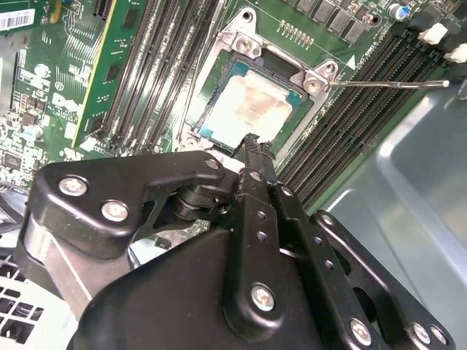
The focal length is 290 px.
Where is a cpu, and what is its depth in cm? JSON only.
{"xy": [252, 109], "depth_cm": 17.6}
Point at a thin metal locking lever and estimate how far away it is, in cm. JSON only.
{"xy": [387, 83], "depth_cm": 17.0}
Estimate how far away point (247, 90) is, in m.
0.169
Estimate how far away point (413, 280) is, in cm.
14.1
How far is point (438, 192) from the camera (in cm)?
15.1
